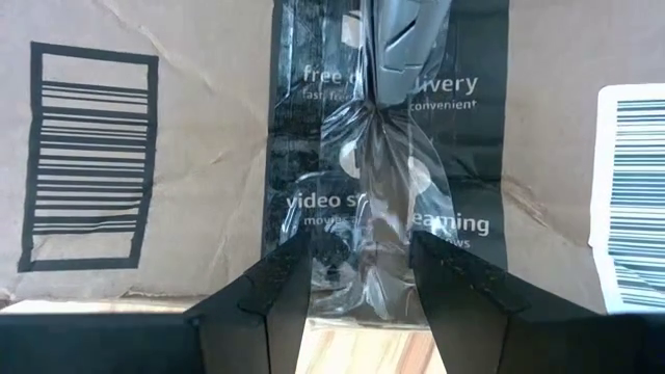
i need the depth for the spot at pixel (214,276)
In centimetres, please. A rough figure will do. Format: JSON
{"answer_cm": 11}
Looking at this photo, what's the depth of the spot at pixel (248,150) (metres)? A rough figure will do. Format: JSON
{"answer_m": 0.11}
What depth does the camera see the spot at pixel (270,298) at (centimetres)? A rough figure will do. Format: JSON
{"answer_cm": 6}
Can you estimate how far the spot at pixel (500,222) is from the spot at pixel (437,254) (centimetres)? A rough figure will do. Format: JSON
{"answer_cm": 3}
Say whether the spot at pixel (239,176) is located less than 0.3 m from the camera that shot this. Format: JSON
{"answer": true}
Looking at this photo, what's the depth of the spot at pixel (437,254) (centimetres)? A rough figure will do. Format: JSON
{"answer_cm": 9}
